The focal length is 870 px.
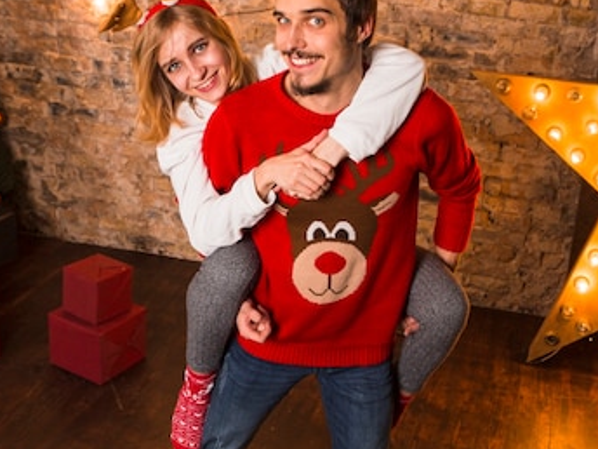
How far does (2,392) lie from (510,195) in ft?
7.86

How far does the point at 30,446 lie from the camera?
124 inches

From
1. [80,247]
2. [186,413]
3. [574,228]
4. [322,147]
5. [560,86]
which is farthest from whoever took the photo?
[80,247]

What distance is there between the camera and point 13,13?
450 cm

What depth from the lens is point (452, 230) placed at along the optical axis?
2.30 metres

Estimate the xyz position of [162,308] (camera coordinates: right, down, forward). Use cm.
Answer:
(-65, 40, 420)

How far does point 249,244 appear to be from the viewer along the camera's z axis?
2.10 metres

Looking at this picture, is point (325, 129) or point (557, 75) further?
point (557, 75)

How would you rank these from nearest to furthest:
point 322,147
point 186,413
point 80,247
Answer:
point 322,147 < point 186,413 < point 80,247

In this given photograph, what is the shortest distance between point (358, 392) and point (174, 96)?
0.91 metres

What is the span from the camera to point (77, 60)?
4506 millimetres

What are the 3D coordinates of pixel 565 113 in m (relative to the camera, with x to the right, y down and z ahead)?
(1.04, -0.43, 3.32)

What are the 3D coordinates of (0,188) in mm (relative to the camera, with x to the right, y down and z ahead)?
(-1567, -190, 4637)

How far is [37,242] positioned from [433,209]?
7.18 feet

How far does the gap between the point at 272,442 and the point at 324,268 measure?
138cm

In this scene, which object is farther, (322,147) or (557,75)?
(557,75)

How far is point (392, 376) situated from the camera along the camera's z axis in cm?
227

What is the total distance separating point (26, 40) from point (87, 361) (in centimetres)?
189

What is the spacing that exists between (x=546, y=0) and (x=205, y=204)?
2346mm

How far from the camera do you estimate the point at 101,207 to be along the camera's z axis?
4.79m

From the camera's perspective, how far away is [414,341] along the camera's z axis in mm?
2241

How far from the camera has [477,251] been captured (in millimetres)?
4255
